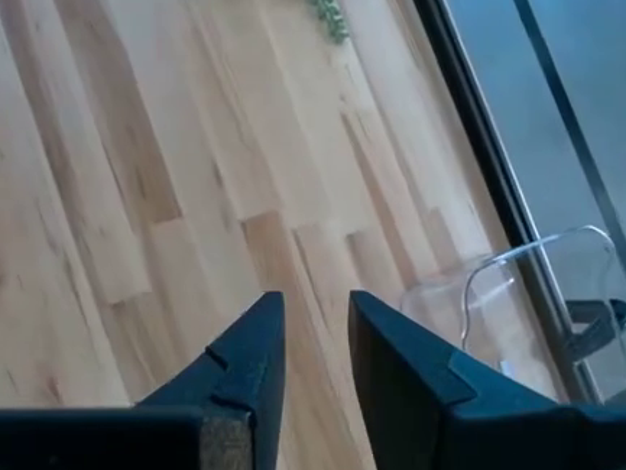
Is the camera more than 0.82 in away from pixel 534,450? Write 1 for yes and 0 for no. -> 1
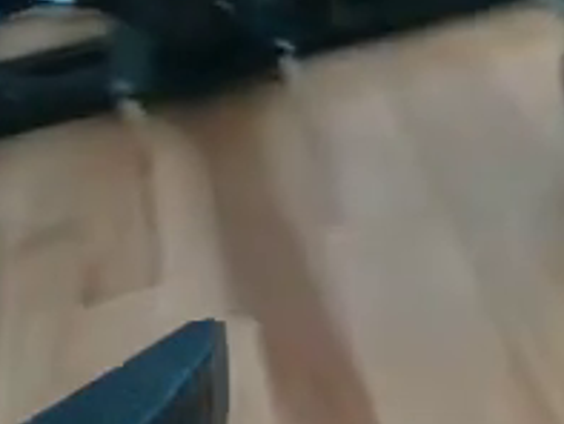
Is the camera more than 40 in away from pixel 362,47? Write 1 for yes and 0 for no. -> 0
